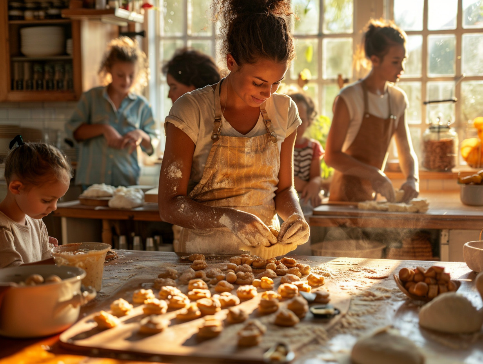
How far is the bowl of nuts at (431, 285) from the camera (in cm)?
131.6
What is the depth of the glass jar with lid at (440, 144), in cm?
364.1
